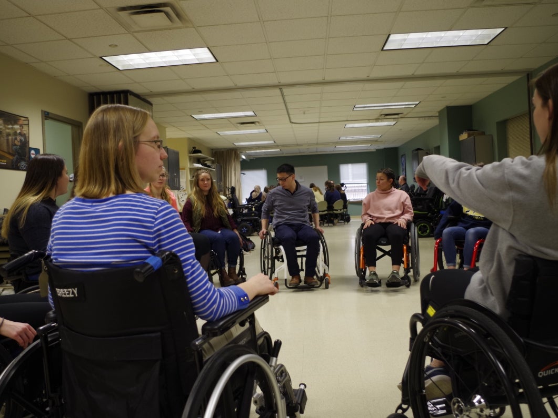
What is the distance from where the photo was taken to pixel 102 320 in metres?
0.94

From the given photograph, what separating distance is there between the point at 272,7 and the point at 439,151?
866cm

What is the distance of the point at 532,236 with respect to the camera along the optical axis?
3.49 ft

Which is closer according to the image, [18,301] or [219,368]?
[219,368]

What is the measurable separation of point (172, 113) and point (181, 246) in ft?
26.5

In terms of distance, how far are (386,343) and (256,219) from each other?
7.37 m

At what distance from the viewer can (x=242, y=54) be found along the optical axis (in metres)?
5.40

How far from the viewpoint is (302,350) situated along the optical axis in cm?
252

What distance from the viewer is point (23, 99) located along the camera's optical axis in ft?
17.5

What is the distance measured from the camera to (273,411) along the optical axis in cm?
121

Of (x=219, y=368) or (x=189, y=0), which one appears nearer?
(x=219, y=368)

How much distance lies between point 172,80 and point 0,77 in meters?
2.15

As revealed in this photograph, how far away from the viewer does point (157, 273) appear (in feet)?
3.00

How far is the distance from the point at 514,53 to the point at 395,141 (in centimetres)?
973

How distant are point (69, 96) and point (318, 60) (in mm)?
3609

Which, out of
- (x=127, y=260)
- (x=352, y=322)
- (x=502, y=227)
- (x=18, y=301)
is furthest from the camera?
(x=352, y=322)

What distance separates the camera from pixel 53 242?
1062 mm

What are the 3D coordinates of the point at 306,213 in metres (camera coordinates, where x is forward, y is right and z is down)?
(4.44, 0.27, 0.05)

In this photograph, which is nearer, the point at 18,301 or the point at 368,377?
the point at 18,301

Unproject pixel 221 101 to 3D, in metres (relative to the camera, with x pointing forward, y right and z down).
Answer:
(7.77, -1.01, -1.88)

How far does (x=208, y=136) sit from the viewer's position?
11.9 m

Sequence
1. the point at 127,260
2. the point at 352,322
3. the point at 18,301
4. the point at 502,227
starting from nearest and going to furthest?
the point at 127,260, the point at 502,227, the point at 18,301, the point at 352,322

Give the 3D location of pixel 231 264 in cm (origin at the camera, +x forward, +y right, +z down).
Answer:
(438, -47, 55)
